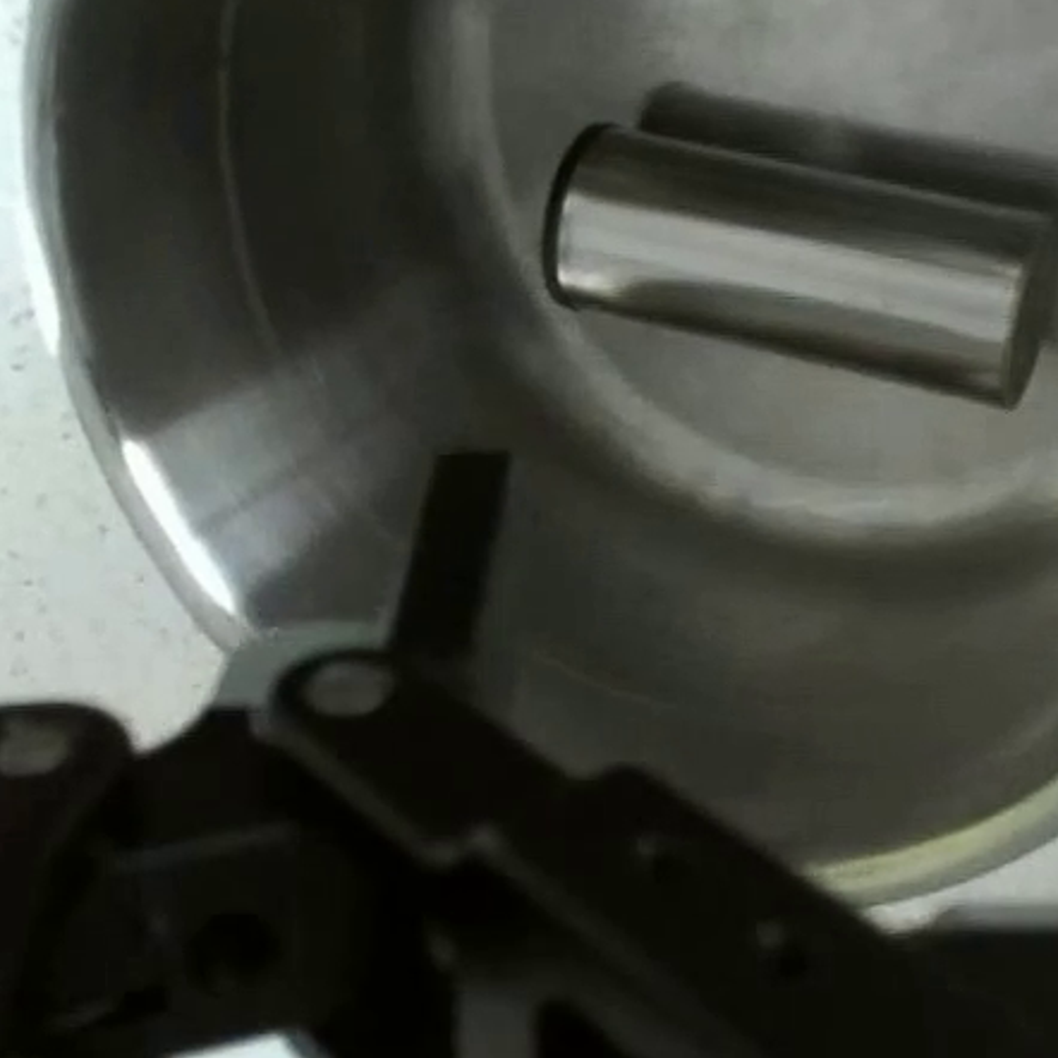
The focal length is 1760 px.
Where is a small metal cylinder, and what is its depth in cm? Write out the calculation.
Position in the image: (870, 276)
Opposite edges: (546, 214), (1044, 313)
Span in pixels = sqrt((1044 - 546)^2 + (313 - 214)^2) = 508 px
Real span: about 8.1 cm
Distance = focal length * real span / span in pixels = 1760 * 8.1 / 508 = 28.1 cm
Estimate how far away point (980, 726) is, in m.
0.235
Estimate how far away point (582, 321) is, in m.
0.325
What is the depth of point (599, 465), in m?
0.324
